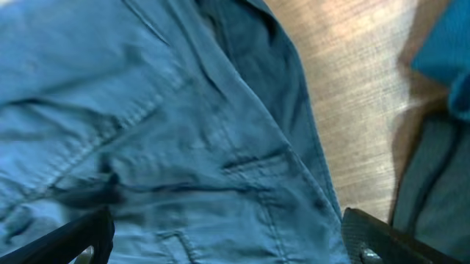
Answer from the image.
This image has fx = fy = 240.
Relative to where the gripper currently aims, the garment located at x=147, y=131 lies 0.055 metres left and 0.007 metres up.
Counting only the direction the gripper points, the garment located at x=147, y=131 is ahead of the jaw tips by 0.068 metres.
